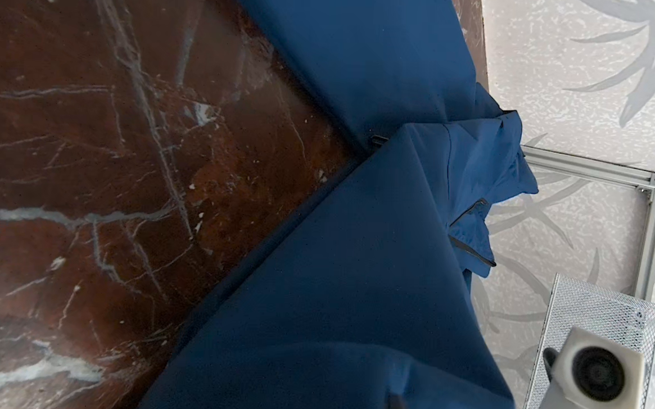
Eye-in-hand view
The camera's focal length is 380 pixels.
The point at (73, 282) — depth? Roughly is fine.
Roughly 0.16 metres
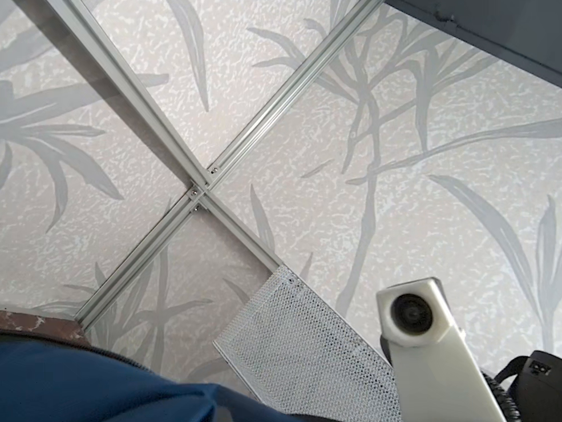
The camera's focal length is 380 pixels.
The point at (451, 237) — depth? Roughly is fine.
Roughly 0.75 metres
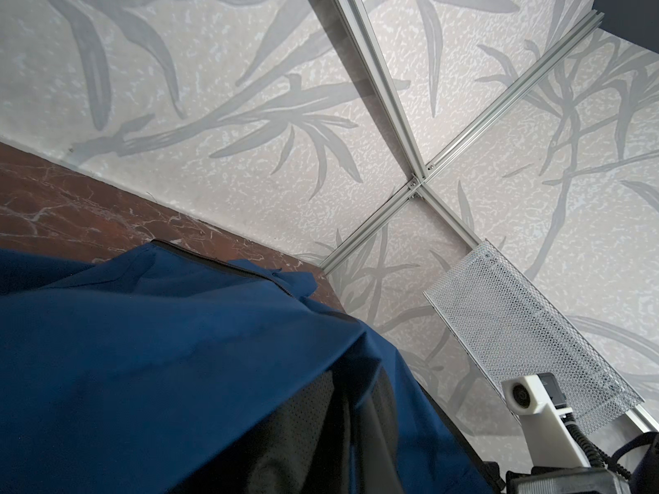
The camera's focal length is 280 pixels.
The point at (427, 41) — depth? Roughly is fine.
Roughly 0.50 metres
